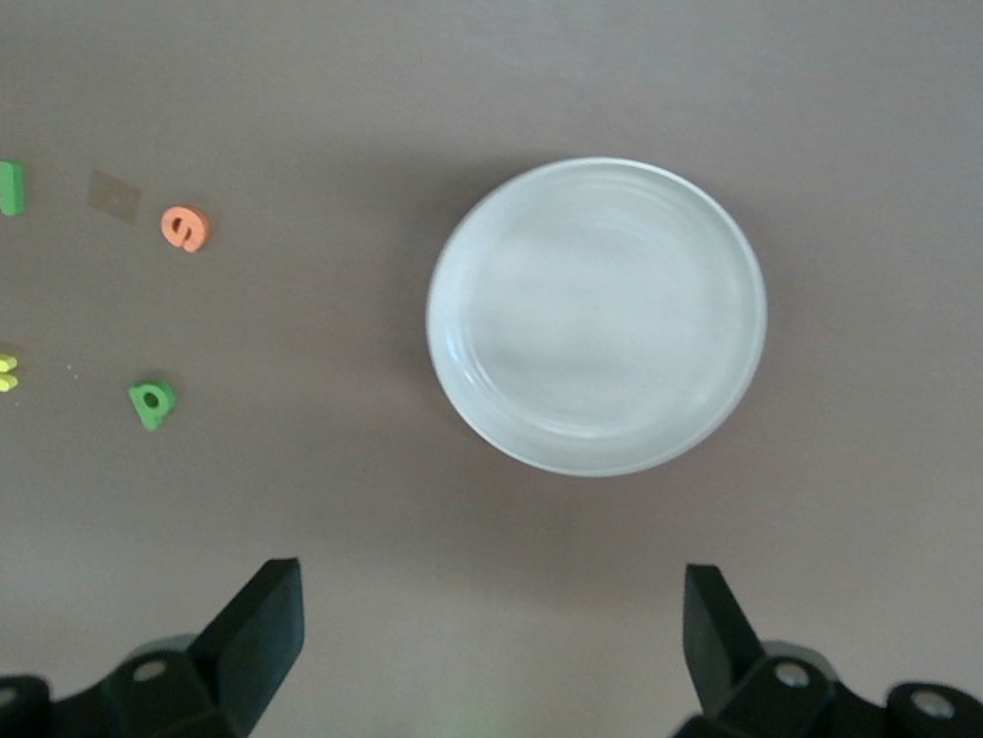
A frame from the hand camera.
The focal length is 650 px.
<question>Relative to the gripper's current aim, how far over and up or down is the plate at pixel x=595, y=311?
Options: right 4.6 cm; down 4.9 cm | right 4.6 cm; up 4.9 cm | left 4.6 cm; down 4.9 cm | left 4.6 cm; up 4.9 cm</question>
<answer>right 4.6 cm; up 4.9 cm</answer>
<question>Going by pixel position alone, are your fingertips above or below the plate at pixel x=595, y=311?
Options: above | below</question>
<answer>below</answer>
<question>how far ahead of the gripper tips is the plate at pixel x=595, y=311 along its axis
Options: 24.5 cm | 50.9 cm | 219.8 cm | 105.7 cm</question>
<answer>24.5 cm</answer>
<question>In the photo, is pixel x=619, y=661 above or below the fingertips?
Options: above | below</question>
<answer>below</answer>
